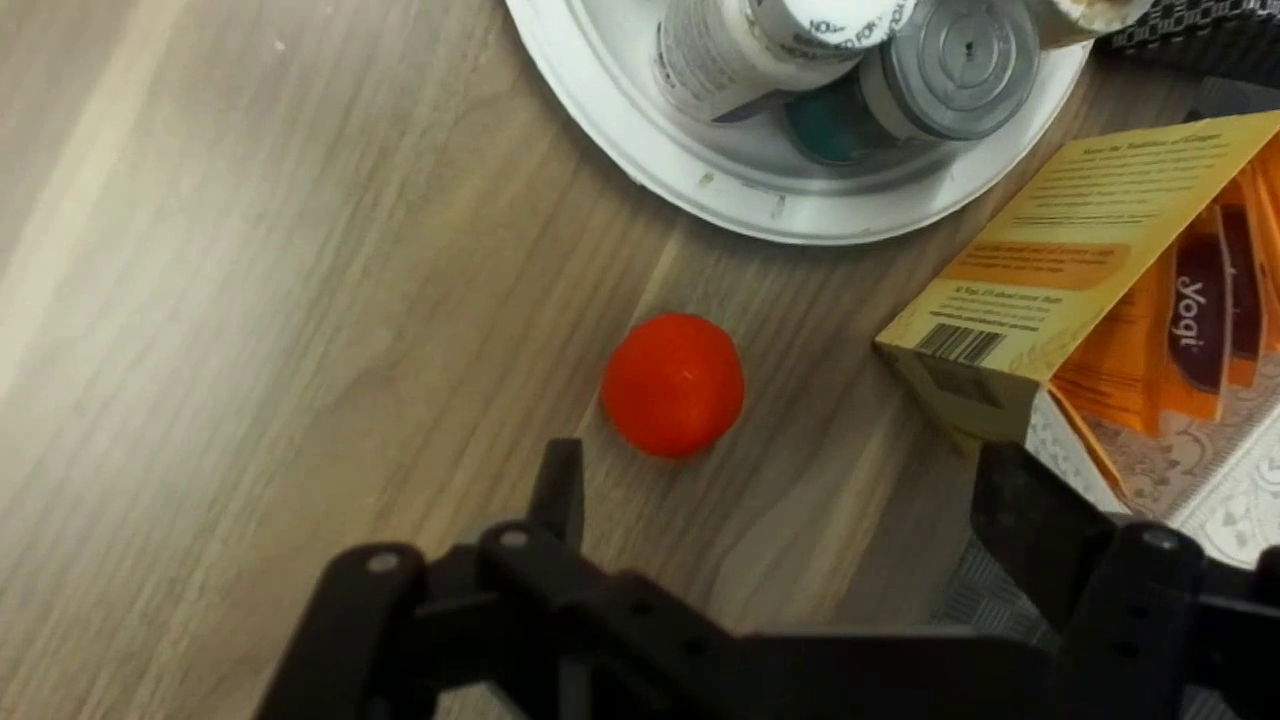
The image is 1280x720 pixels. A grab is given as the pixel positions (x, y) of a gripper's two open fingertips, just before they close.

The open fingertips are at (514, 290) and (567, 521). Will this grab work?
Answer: No

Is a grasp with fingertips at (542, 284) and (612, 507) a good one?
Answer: No

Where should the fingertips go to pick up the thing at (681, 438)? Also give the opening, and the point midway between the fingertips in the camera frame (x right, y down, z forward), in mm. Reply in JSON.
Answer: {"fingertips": [[606, 467], [715, 289]], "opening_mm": 67, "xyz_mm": [6, 4, 234]}

